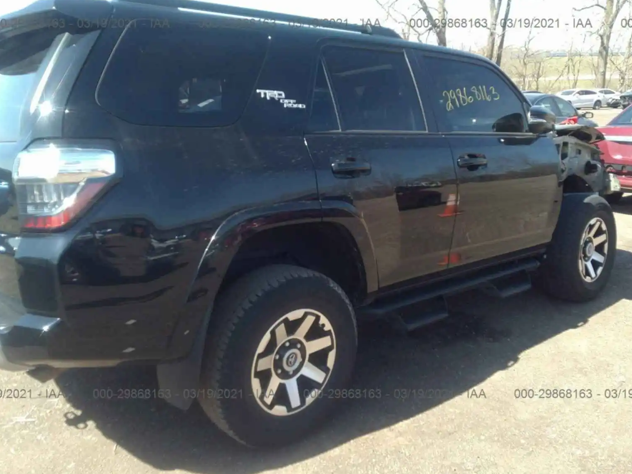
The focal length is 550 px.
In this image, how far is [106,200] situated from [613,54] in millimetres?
60433

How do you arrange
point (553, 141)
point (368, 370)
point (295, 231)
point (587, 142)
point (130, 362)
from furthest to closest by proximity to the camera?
point (587, 142)
point (553, 141)
point (368, 370)
point (295, 231)
point (130, 362)

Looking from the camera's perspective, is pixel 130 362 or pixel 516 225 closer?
pixel 130 362

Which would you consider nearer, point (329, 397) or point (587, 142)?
point (329, 397)

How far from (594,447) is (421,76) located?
2.25 meters

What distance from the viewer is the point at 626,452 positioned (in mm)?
2719

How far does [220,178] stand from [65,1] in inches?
36.3

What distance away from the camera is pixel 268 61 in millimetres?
2596

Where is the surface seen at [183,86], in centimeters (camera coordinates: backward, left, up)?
(-230, 56, 64)

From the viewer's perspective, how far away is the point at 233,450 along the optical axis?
8.74 feet

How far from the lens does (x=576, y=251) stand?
4.36 m

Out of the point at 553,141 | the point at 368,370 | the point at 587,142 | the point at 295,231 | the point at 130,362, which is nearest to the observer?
the point at 130,362

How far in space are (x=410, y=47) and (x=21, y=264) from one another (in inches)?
99.0

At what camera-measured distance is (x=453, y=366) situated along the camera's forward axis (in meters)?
3.55

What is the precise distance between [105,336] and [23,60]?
1.35 meters

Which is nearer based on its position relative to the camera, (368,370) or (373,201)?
(373,201)

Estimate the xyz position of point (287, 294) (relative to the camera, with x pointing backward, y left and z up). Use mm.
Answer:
(-2495, 133, -261)

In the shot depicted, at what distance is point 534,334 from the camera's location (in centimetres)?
404

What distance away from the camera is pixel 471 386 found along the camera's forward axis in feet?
10.8

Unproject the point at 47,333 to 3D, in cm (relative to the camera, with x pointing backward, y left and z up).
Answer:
(-200, 100, -36)

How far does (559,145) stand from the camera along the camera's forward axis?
4.34 meters

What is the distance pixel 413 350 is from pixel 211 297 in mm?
1922

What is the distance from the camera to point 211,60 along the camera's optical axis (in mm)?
2407
